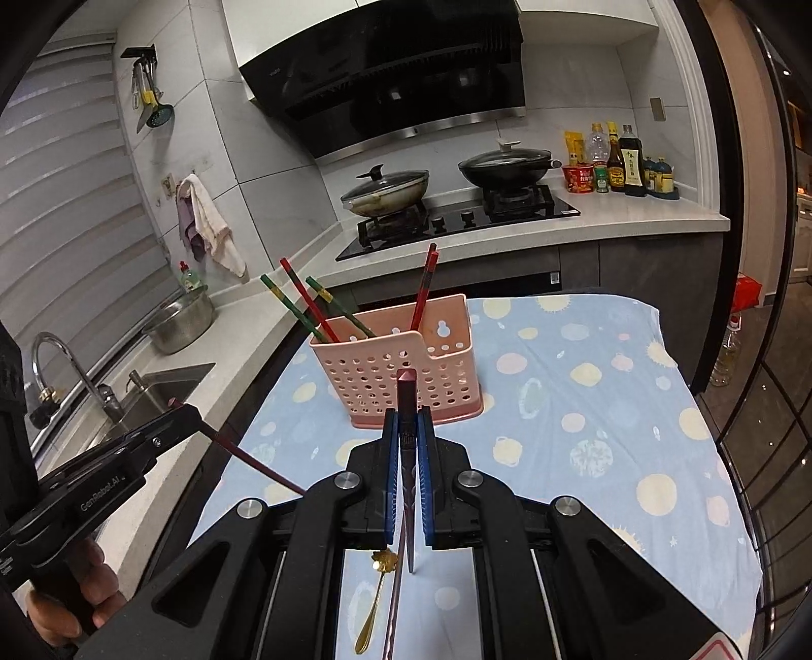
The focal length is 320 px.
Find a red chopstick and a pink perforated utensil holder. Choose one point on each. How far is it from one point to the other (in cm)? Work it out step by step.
Red chopstick: at (285, 264), depth ≈ 36.8 cm
Pink perforated utensil holder: at (362, 367), depth ≈ 35.9 cm
Gap in the image plane ≈ 16.2 cm
Depth gap = 36.8 − 35.9 = 0.9 cm
Total distance = √(gap in the image plane² + depth gap²) = √(16.2² + 0.9²) = 16.2 cm
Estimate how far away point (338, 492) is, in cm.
7.3
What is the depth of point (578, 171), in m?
0.911
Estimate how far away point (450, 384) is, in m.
0.366
